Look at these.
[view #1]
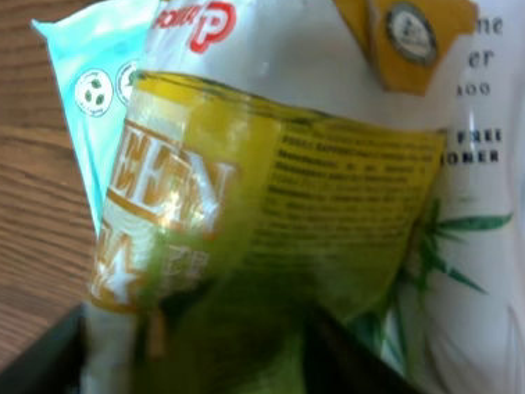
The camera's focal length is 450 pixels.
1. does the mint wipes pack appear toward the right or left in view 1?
Left
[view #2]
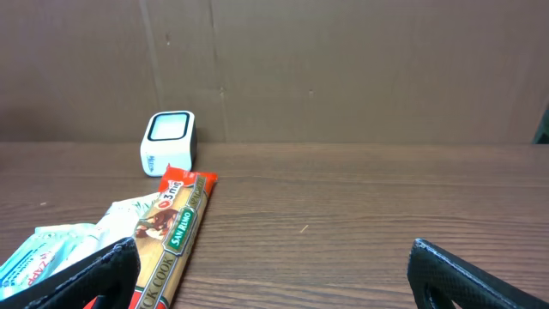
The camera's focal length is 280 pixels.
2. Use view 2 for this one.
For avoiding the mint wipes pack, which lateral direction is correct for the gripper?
Right
